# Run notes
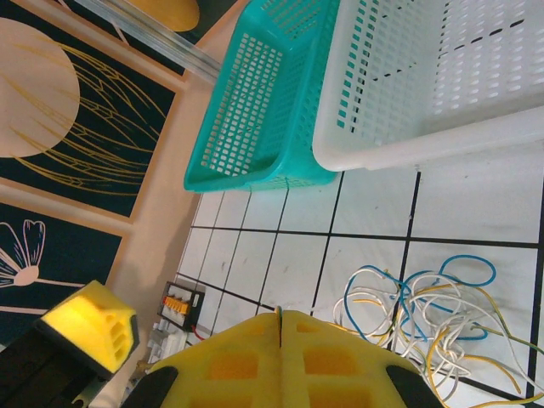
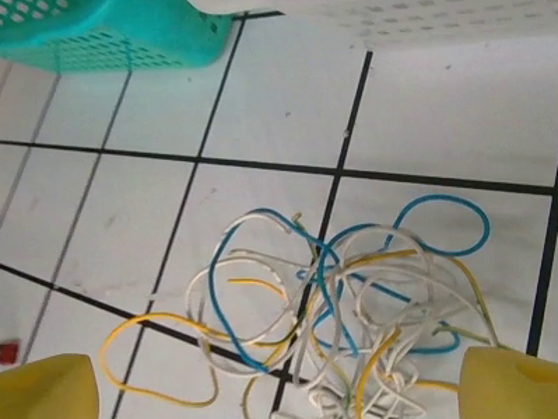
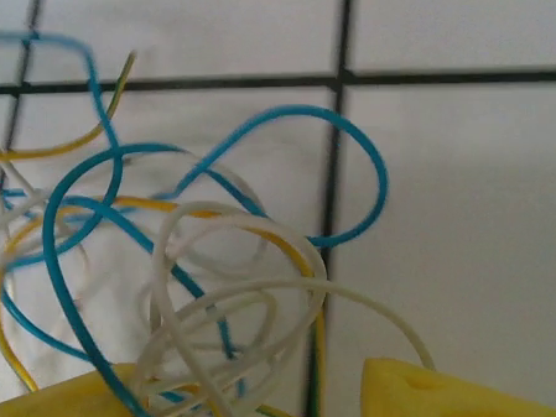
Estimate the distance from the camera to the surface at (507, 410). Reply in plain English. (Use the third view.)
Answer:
Approximately 7.3 cm.
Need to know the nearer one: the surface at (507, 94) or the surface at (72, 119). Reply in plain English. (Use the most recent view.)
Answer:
That's the surface at (507, 94).
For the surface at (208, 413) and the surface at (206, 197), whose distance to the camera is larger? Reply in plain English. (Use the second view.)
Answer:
The surface at (206, 197) is the more distant one.
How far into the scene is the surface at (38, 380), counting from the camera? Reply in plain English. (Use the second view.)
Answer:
It's roughly 8.0 cm from the lens.
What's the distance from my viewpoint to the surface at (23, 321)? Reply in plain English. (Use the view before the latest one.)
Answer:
38.3 cm from the camera.
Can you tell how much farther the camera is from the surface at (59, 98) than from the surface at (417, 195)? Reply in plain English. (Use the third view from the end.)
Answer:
Depth difference is 33.4 cm.
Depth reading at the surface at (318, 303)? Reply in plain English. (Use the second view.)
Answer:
Its depth is about 25.8 cm.
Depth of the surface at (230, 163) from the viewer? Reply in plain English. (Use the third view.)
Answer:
12.4 cm or so.
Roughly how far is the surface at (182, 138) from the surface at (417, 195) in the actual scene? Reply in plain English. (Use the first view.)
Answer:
I'd say 60.7 cm.
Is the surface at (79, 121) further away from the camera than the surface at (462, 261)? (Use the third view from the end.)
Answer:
yes
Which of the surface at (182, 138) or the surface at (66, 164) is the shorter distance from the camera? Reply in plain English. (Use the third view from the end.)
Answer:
The surface at (66, 164) is nearer.
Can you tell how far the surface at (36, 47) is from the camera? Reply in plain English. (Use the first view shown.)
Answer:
The surface at (36, 47) sits about 62.7 cm away.
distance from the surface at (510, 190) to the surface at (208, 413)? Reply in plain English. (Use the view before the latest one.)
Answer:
Around 17.4 cm.
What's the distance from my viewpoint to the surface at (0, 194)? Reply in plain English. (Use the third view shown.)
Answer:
Depth: 14.2 cm.
